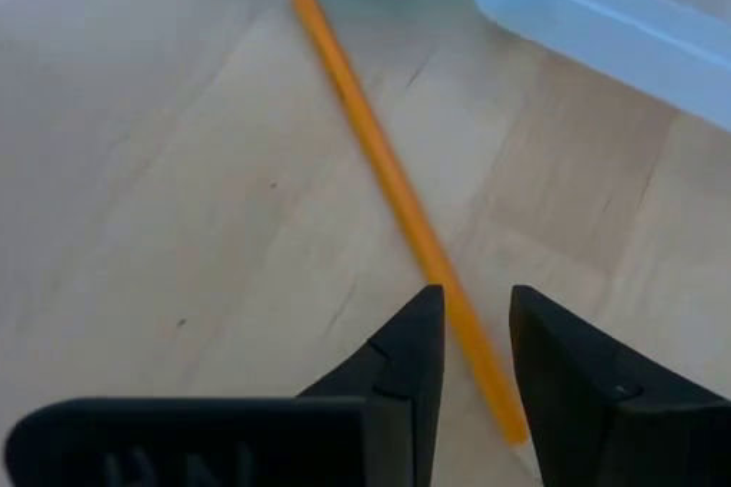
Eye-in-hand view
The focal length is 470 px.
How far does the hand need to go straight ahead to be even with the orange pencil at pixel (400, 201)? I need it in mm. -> 38 mm
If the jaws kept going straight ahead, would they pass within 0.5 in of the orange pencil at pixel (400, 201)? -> no
